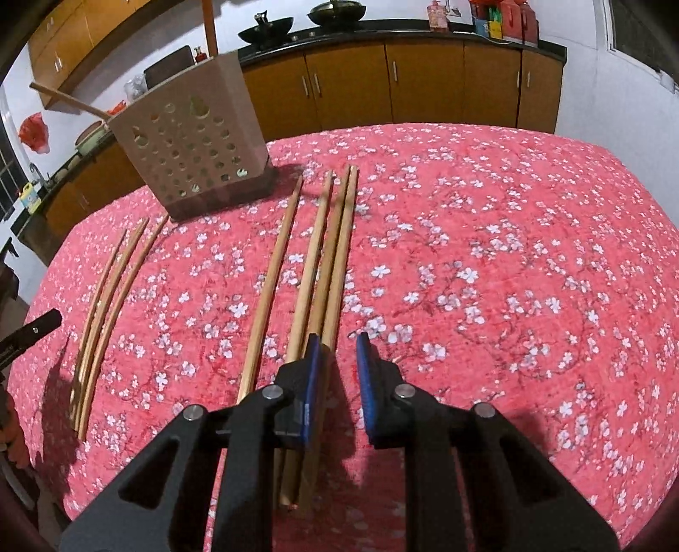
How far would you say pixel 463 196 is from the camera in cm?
19.7

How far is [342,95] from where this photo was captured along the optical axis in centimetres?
108.2

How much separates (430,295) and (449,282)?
0.016 m

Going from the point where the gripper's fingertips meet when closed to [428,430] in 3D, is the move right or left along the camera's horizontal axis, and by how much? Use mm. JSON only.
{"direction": "right", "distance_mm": 23}

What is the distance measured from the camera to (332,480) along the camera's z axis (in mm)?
94

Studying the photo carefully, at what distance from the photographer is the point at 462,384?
11.2 cm

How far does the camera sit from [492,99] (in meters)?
1.036

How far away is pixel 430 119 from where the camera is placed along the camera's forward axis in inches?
46.75

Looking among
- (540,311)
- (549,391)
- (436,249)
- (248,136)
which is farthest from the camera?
(248,136)

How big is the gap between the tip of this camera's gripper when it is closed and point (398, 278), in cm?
5.7

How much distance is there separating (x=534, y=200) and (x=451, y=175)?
0.279ft

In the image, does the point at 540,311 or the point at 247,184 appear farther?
the point at 247,184

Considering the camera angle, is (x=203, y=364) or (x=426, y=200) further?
(x=426, y=200)

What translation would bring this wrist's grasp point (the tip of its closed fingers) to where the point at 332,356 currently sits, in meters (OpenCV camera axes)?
(-0.005, 0.005, 0.004)

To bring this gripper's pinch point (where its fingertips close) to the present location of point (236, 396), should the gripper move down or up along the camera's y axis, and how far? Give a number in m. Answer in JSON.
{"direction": "down", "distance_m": 0.030}

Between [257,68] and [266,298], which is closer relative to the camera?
[266,298]

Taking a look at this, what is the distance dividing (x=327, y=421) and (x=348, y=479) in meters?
0.032

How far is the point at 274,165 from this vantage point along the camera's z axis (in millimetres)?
281

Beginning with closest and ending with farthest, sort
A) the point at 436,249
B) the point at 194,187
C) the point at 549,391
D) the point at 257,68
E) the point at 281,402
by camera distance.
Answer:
the point at 281,402 < the point at 549,391 < the point at 436,249 < the point at 194,187 < the point at 257,68

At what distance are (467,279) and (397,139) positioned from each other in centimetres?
21.0

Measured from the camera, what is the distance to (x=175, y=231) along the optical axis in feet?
0.787

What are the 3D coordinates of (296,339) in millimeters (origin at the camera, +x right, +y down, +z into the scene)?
(-24, 35, 141)

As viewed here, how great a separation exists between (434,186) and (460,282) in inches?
4.15

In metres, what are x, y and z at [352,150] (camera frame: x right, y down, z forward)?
(0.014, -0.142, 0.273)

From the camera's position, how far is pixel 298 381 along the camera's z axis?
0.085 m

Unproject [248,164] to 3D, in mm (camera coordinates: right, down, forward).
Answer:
(-83, -102, 215)

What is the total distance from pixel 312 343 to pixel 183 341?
10.7 cm
